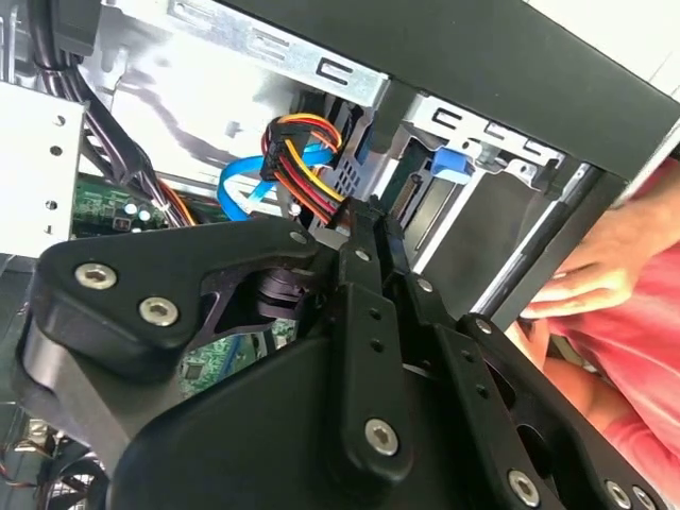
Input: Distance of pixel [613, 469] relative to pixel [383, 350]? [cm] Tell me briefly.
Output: Pixel [613, 469] lies at a distance from pixel [383, 350] of about 5.2 centimetres.
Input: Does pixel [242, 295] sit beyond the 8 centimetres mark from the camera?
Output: yes
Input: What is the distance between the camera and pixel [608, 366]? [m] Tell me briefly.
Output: Seen from the camera, pixel [608, 366] lies at a depth of 0.697 metres.
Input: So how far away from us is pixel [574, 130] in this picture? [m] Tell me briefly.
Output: Pixel [574, 130] is at a depth of 0.168 metres.
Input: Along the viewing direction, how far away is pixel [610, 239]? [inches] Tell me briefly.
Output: Relative to the camera, pixel [610, 239] sits at a depth of 16.6 inches.
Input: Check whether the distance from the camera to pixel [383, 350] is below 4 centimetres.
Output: no
